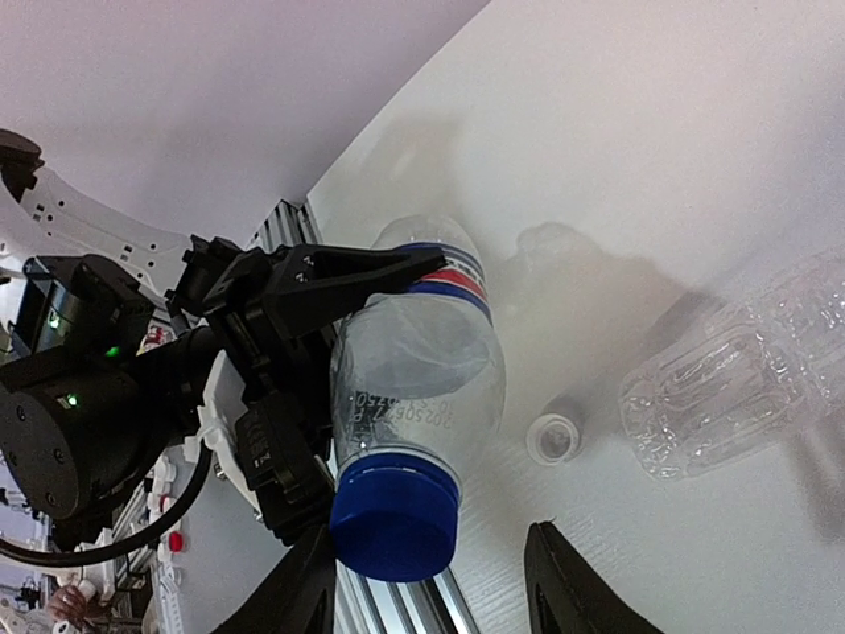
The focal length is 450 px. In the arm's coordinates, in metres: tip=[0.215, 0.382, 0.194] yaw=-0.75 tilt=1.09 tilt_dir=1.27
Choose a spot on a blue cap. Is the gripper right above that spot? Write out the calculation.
Blue cap: pixel (394, 511)
Where the gripper would land: (429, 547)
Gap right in the picture ≈ 0.000 m
Gap up in the picture ≈ 0.008 m
Picture right, in the arm's axes = (cos(yaw), sin(yaw)) = (cos(-0.75), sin(-0.75)) = (0.732, -0.682)
Picture up, in the arm's axes = (-sin(yaw), cos(yaw)) = (0.682, 0.732)
Move = gap right × picture right + gap up × picture up = 0.000 × (0.732, -0.682) + 0.008 × (0.682, 0.732) = (0.005, 0.006) m
Goal = tip + move = (0.215, 0.382) + (0.005, 0.006) = (0.220, 0.388) m
Distance to move = √(0.005² + 0.006²) = 0.008 m
Lined up (within 0.02 m)? 0.008 < 0.02, so yes
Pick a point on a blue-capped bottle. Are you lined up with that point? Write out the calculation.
Blue-capped bottle: pixel (417, 363)
Where the gripper would land: (429, 547)
Gap right in the picture ≈ -0.022 m
Gap up in the picture ≈ 0.057 m
Picture right, in the arm's axes = (cos(yaw), sin(yaw)) = (cos(-0.75), sin(-0.75)) = (0.732, -0.682)
Picture up, in the arm's axes = (-sin(yaw), cos(yaw)) = (0.682, 0.732)
Move = gap right × picture right + gap up × picture up = -0.022 × (0.732, -0.682) + 0.057 × (0.682, 0.732) = (0.023, 0.057) m
Goal = tip + move = (0.215, 0.382) + (0.023, 0.057) = (0.238, 0.439) m
Distance to move = √(0.023² + 0.057²) = 0.061 m
Lined up (within 0.02 m)? 0.061 ≥ 0.02, so no
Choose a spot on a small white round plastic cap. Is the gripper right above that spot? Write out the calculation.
Small white round plastic cap: pixel (552, 439)
Where the gripper would land: (429, 547)
Gap right in the picture ≈ -0.048 m (as if seen from straight overhead; perspective puts the point's pixel right of the landing spot)
Gap up in the picture ≈ 0.060 m
Picture right, in the arm's axes = (cos(yaw), sin(yaw)) = (cos(-0.75), sin(-0.75)) = (0.732, -0.682)
Picture up, in the arm's axes = (-sin(yaw), cos(yaw)) = (0.682, 0.732)
Move = gap right × picture right + gap up × picture up = -0.048 × (0.732, -0.682) + 0.060 × (0.682, 0.732) = (0.006, 0.077) m
Goal = tip + move = (0.215, 0.382) + (0.006, 0.077) = (0.221, 0.459) m
Distance to move = √(0.006² + 0.077²) = 0.077 m
Lined up (within 0.02 m)? 0.077 ≥ 0.02, so no
